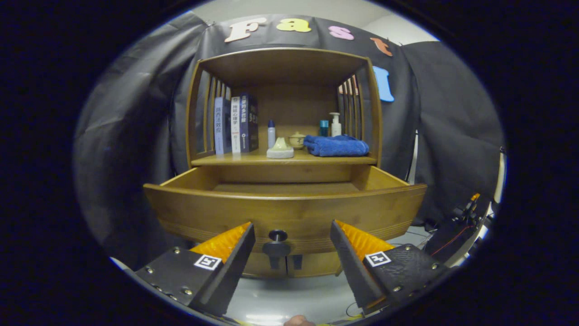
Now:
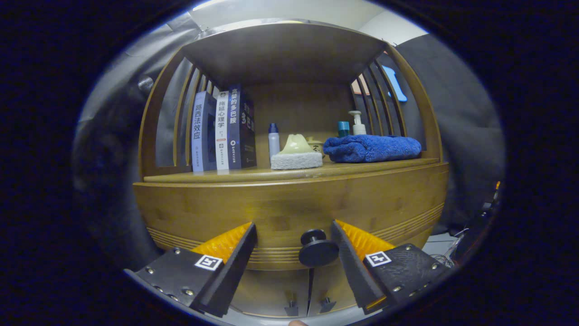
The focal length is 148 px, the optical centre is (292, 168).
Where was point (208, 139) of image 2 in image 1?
[226, 131]
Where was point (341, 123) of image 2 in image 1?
[322, 121]
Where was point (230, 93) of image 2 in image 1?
[240, 99]
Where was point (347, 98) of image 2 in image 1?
[332, 99]
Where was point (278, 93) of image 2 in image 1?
[278, 93]
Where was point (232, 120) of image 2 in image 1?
[243, 120]
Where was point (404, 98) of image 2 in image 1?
[391, 98]
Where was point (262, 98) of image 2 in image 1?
[264, 97]
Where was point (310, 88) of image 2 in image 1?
[303, 90]
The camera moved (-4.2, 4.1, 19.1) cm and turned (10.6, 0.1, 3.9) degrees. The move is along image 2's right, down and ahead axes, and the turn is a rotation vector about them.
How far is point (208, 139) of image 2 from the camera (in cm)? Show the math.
Same point in image 1: (226, 131)
Lens distortion: too large to triangulate
Depth ~ 32.9 cm
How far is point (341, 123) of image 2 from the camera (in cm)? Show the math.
Same point in image 1: (322, 121)
Lens distortion: too large to triangulate
Depth ~ 42.7 cm
